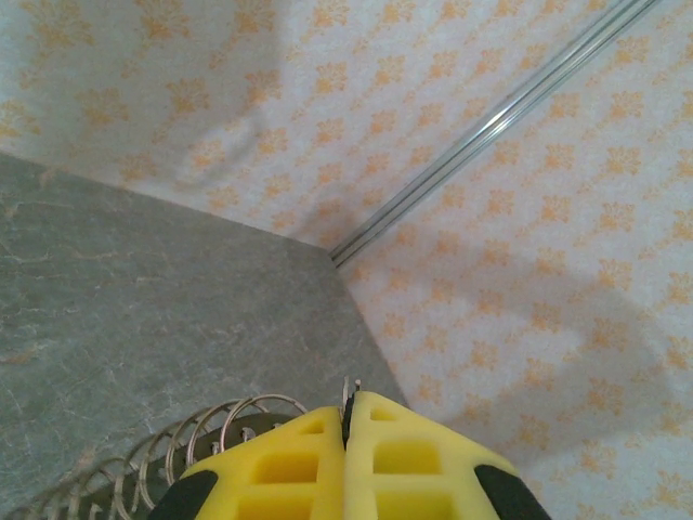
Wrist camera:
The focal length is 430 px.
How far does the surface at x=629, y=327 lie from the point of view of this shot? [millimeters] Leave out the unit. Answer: 644
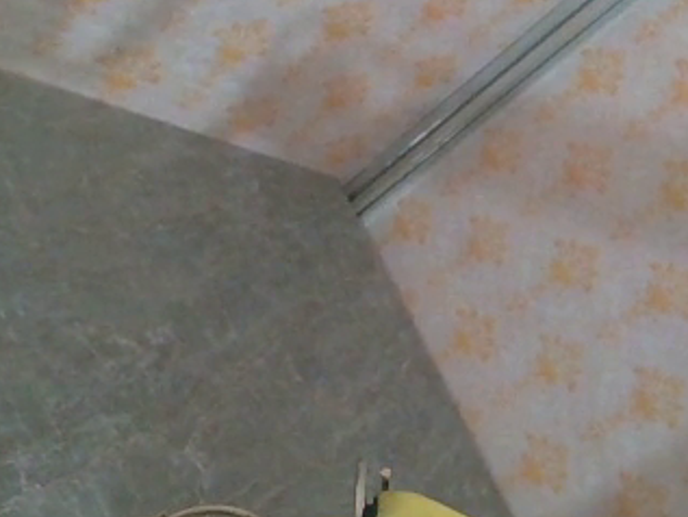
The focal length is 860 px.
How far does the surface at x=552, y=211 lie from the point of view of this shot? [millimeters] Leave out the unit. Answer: 829
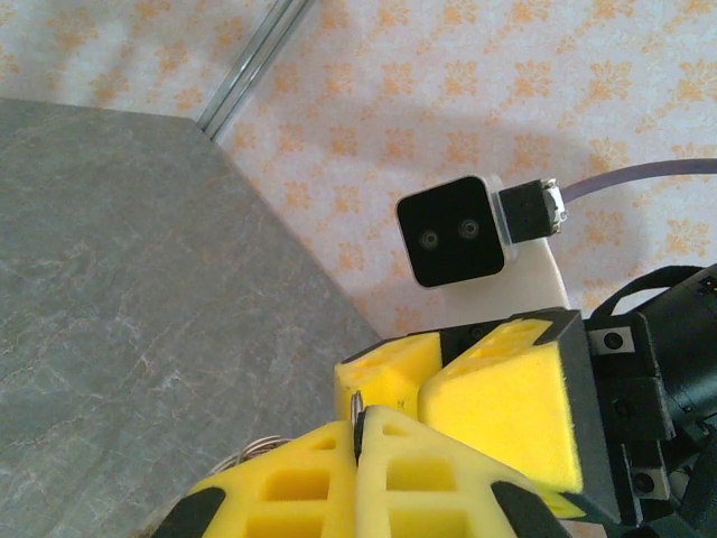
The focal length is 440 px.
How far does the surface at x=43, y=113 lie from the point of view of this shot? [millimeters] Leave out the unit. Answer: 508
